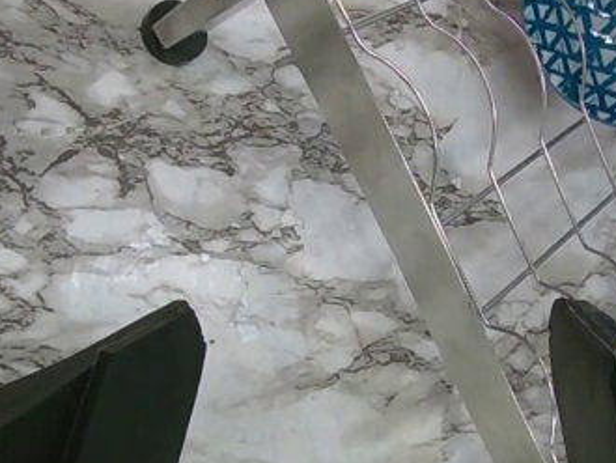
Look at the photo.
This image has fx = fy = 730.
Which of the point at x=480, y=447 and the point at x=295, y=400 is the camera farther from? point at x=480, y=447
From the camera, how far is the point at x=60, y=154, in meters? 0.261
The point at x=224, y=305 or the point at x=447, y=273, which one's closer? point at x=447, y=273
Please tell me the depth of the point at x=142, y=43 as seen from the camera. Use meters. 0.279
Give the depth of the point at x=249, y=96 relative to the camera. Use meters. 0.300
need distance the point at x=295, y=400 to the point at x=249, y=96
Use meters. 0.124
